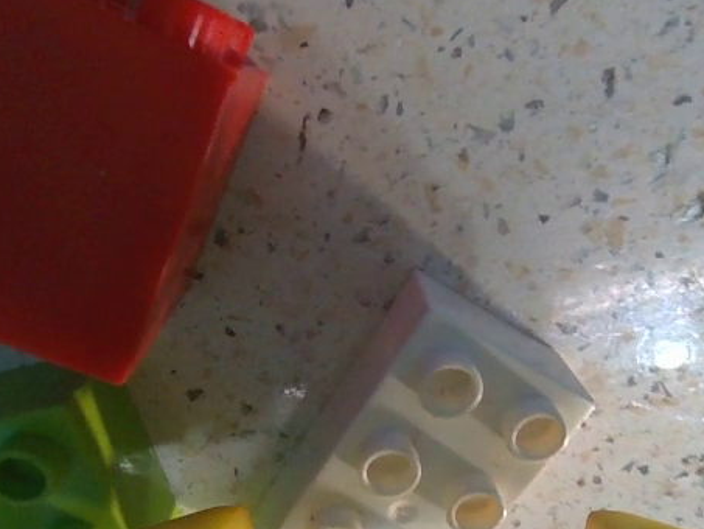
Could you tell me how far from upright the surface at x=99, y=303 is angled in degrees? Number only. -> 86
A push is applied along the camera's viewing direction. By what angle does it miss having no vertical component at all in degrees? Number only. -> 73
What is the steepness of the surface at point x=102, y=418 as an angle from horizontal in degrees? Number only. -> 87
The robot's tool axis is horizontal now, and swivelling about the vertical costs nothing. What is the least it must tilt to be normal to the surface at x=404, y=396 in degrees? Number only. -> 87
